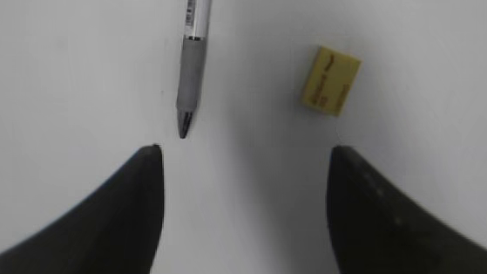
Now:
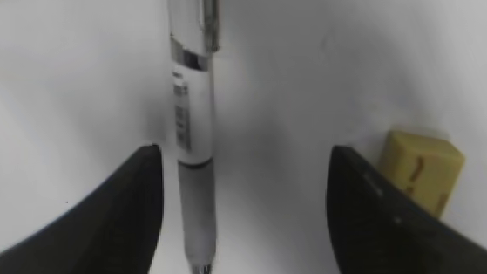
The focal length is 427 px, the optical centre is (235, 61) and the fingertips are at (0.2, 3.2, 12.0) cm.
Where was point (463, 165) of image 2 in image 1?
[360, 65]
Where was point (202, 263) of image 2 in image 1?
[186, 109]
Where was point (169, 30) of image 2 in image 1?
out of view
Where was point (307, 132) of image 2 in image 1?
[267, 34]
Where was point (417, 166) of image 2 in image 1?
[330, 60]
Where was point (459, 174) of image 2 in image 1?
[357, 72]
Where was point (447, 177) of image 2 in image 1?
[349, 72]
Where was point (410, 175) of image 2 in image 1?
[325, 66]
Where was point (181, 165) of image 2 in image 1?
[185, 37]
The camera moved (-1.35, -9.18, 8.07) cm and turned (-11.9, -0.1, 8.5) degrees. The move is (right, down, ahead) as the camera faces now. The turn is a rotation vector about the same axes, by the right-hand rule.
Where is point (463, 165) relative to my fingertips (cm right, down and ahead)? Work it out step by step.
Same point in image 1: (360, 65)
Lens distortion: small
Without the rotation = (360, 65) rotated by (11.9, 0.1, -8.5) degrees = (356, -44)
Parallax in y = -44 - 165 = -209 px
Pixels from centre = -44 - 61 = -105 px
Depth = (focal length * move down - pixels from centre * move ahead) / parallax = (427 * (-9.18) - (-105) * 8.07) / (-209) = (-3919.86 - (-847.35)) / (-209) = -3072.51 / (-209) = 14.7 cm
Right of the camera ~ 7.7 cm
Down from the camera ~ 3.5 cm
From the fingertips = (right, down, depth) - fingertips = (7.7, 3.5, 14.7) - (0.2, 3.2, 12.0) = (7.5, 0.3, 2.7) cm
Would the fingertips close on that exact spot? no
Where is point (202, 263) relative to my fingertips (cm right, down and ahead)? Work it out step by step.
Same point in image 1: (186, 109)
Lens distortion: small
Without the rotation = (186, 109) rotated by (11.9, 0.1, -8.5) degrees = (188, 27)
Parallax in y = 27 - 263 = -236 px
Pixels from centre = 27 - 61 = -34 px
Depth = (focal length * move down - pixels from centre * move ahead) / parallax = (427 * (-9.18) - (-34) * 8.07) / (-236) = (-3919.86 - (-274.38)) / (-236) = -3645.48 / (-236) = 15.4 cm
Right of the camera = (x - centre x) * depth / focal length = (202 - 235) * 15.4 / 427 = -1.2 cm
Down from the camera = (y - centre y) * depth / focal length = (263 - 61) * 15.4 / 427 = 7.3 cm
From the fingertips = (right, down, depth) - fingertips = (-1.2, 7.3, 15.4) - (0.2, 3.2, 12.0) = (-1.4, 4.1, 3.4) cm
Would the fingertips close on that exact spot? no
